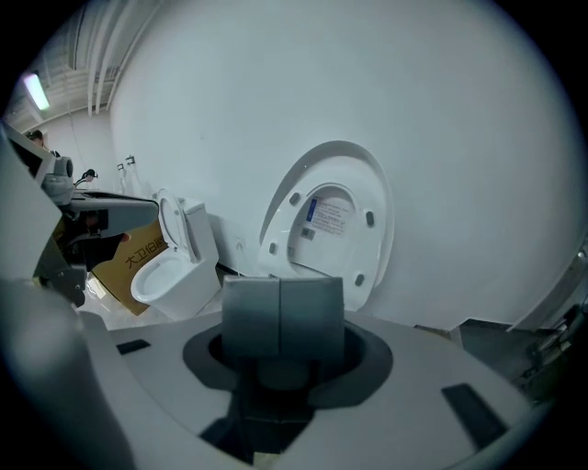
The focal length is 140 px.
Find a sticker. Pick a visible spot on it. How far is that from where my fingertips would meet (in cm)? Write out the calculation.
Where the fingertips would meet: at (282, 302), depth ≈ 10.7 cm
Sticker: at (329, 216), depth ≈ 44.1 cm
Ahead = object depth - fingertip depth = 44.1 - 10.7 = 33.4 cm
Right of the fingertips ≈ 13.1 cm
Down from the fingertips ≈ -12.3 cm
Distance = √(ahead² + right² + down²) = √(33.4² + 13.1² + (-12.3)²) = 37.9 cm
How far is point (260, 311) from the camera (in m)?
0.067
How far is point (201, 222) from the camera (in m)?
0.675
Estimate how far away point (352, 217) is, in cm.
41.1
